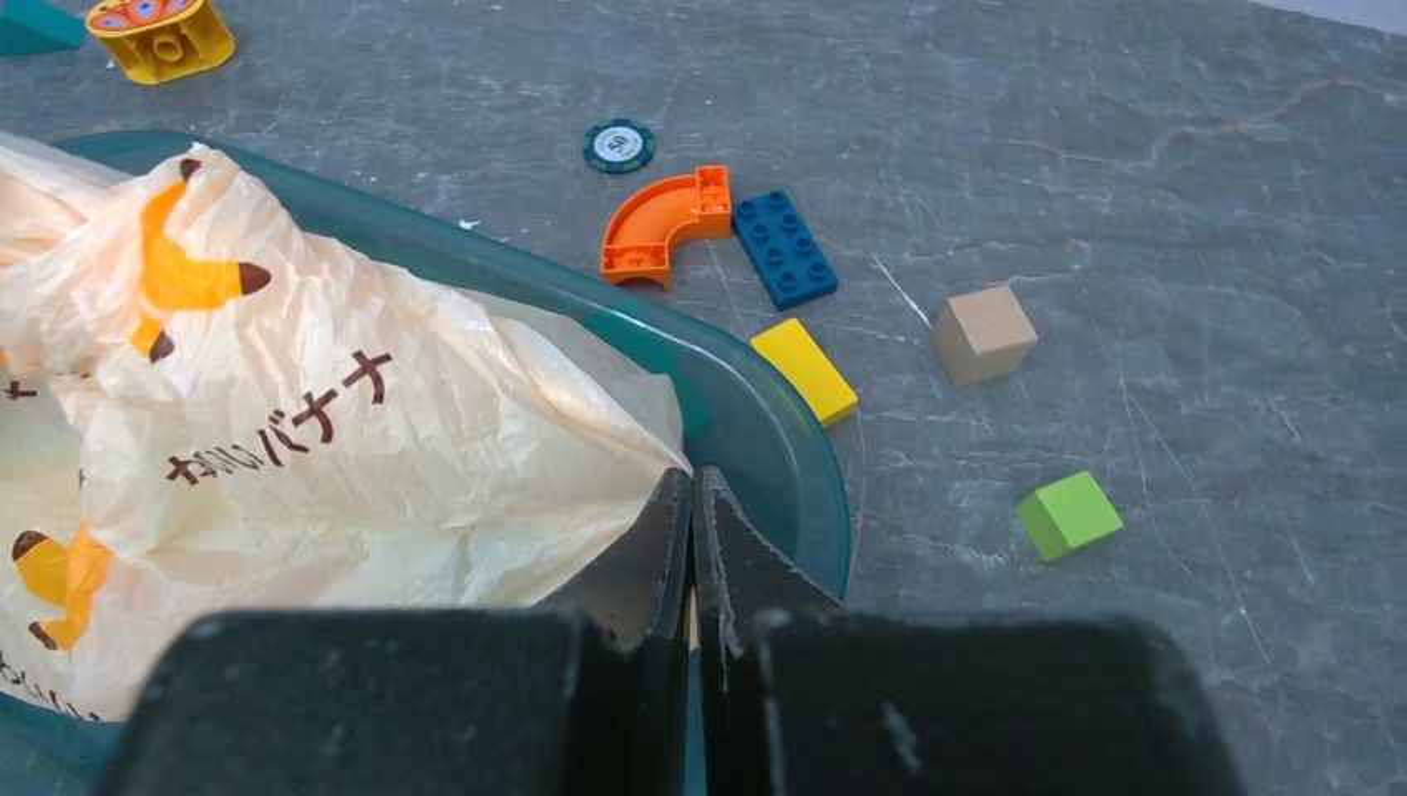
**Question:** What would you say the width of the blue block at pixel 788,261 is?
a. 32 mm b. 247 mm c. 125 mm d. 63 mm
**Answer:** a

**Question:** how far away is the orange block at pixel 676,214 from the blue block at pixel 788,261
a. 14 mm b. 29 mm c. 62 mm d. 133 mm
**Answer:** c

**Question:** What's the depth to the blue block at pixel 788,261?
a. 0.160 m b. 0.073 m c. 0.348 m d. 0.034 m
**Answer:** c

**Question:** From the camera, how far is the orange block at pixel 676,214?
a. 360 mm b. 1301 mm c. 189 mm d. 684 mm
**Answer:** a

